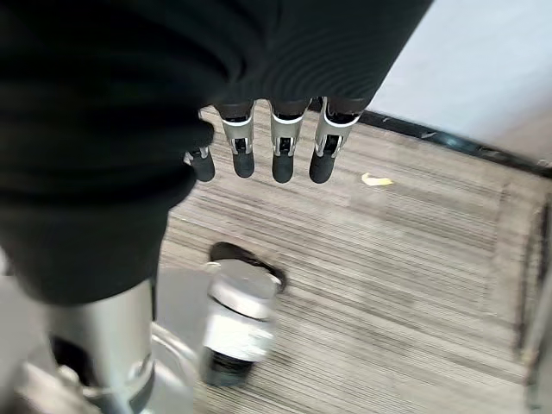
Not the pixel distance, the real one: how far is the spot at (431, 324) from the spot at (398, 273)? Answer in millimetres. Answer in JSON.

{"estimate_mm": 114}

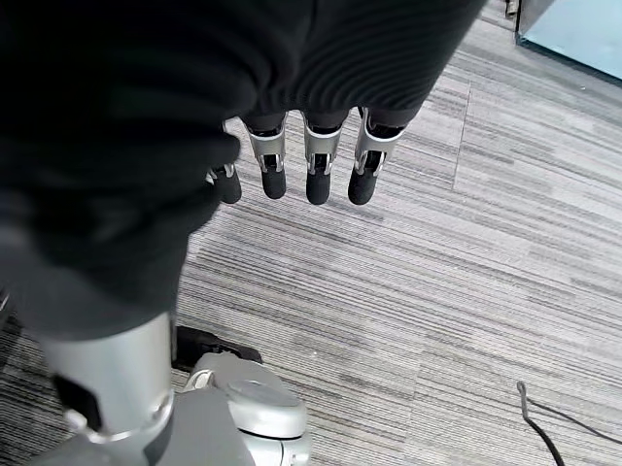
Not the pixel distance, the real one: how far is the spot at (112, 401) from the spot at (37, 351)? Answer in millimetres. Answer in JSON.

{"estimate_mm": 590}

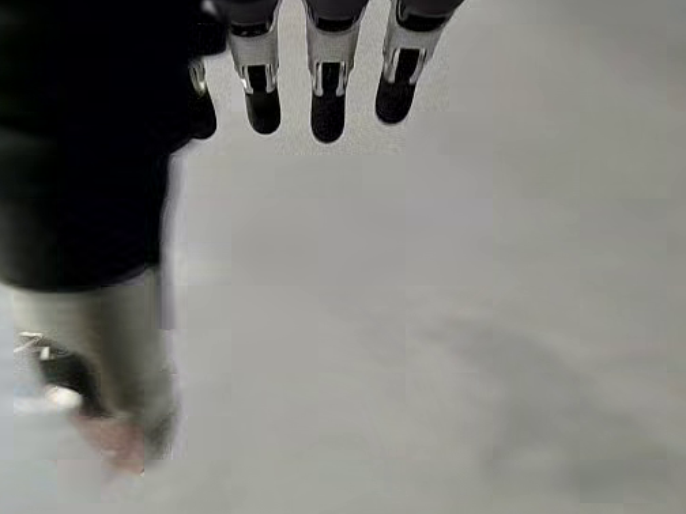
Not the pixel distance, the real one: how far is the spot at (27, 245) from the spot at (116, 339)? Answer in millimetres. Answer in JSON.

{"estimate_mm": 37}

